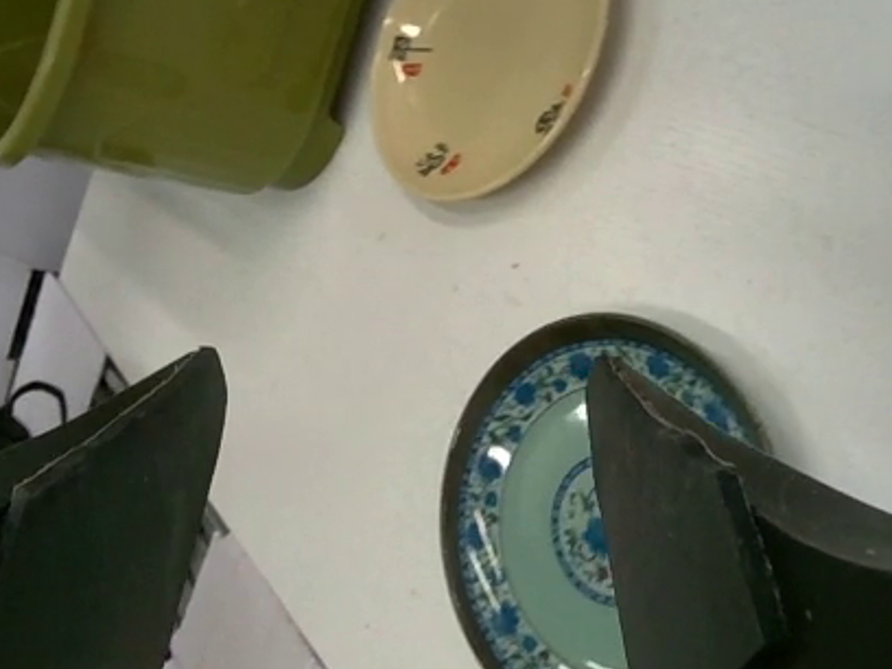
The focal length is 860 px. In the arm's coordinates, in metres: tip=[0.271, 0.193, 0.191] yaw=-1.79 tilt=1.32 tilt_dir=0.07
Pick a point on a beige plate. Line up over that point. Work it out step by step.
Beige plate: at (499, 14)
Going straight down, the gripper lands at: (834, 452)
Offset right in the picture ≈ -0.127 m
Offset up in the picture ≈ 0.213 m
Picture right, in the arm's axes = (cos(yaw), sin(yaw)) = (cos(-1.79), sin(-1.79)) = (-0.217, -0.976)
Picture up, in the arm's axes = (-sin(yaw), cos(yaw)) = (0.976, -0.217)
Move = offset right × picture right + offset up × picture up = -0.127 × (-0.217, -0.976) + 0.213 × (0.976, -0.217) = (0.235, 0.078) m
Goal = tip + move = (0.271, 0.193) + (0.235, 0.078) = (0.506, 0.271) m
Length of the move = √(0.235² + 0.078²) = 0.248 m
Lined up before the move (within 0.02 m)? 0.248 ≥ 0.02, so no
